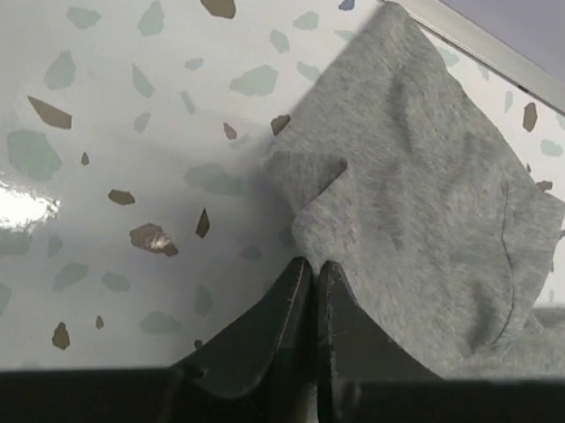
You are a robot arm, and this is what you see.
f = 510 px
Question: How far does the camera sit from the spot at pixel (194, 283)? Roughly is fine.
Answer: About 23 cm

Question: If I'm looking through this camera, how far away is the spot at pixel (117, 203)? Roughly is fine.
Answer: About 22 cm

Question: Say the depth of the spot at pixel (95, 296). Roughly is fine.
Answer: About 22 cm

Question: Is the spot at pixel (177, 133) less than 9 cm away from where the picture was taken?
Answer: No

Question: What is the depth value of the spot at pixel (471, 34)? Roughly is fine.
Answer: About 30 cm

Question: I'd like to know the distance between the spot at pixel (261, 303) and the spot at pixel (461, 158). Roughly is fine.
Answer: About 20 cm

